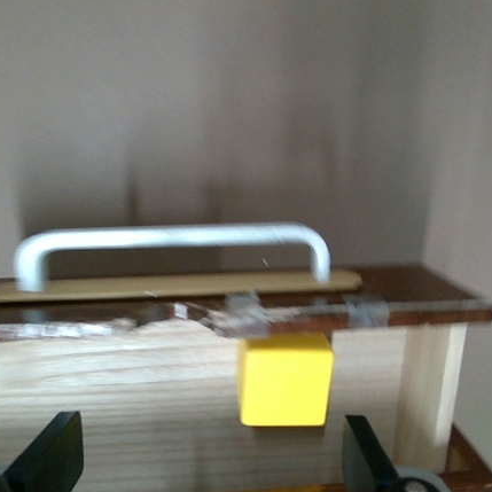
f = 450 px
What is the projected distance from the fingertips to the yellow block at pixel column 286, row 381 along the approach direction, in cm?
The yellow block at pixel column 286, row 381 is 10.0 centimeters ahead.
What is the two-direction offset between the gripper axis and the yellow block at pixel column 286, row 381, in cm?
To line the gripper up with the yellow block at pixel column 286, row 381 in its own frame, it should move 3.6 centimeters right and 2.2 centimeters down.
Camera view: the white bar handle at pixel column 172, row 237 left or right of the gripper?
It's left for the white bar handle at pixel column 172, row 237.
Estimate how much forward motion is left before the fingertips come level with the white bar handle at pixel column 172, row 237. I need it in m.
The white bar handle at pixel column 172, row 237: 0.087 meters.
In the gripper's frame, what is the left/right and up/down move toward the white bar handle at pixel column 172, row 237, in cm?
The in-plane displacement from the gripper axis to the white bar handle at pixel column 172, row 237 amounts to 2.8 centimeters left and 6.5 centimeters up.
